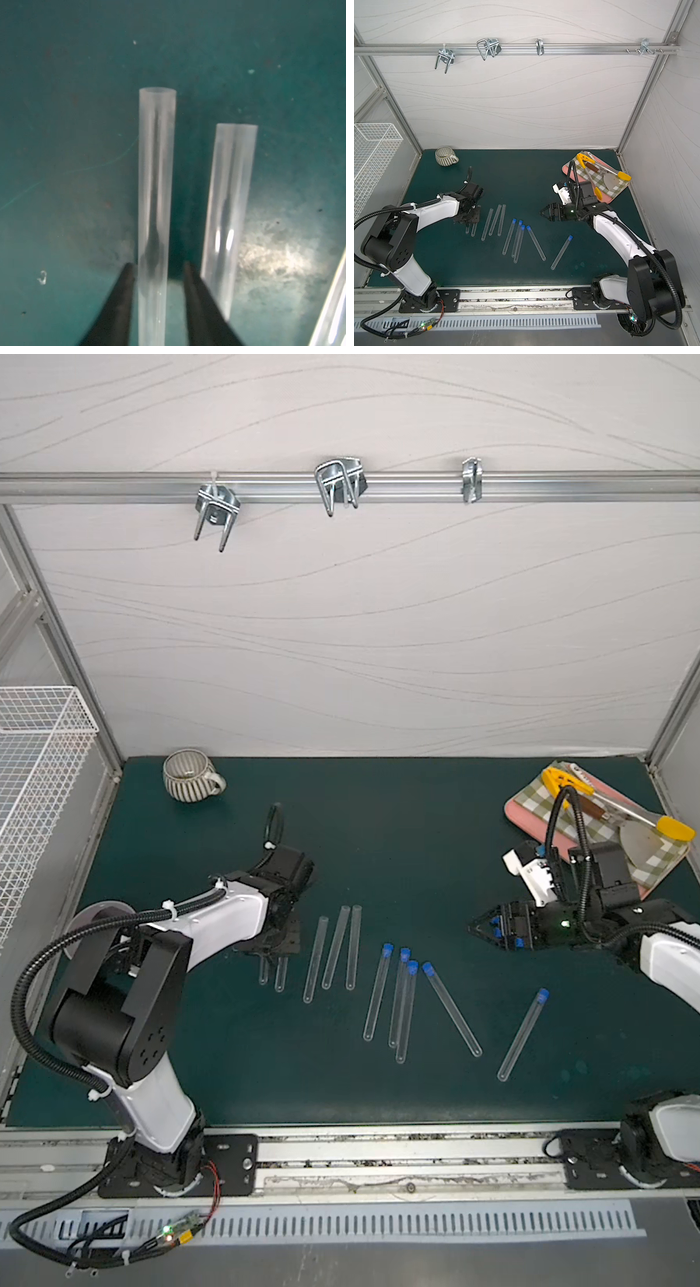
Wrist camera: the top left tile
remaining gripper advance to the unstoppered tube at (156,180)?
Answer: 1.2 cm
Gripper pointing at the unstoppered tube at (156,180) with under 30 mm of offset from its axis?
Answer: No
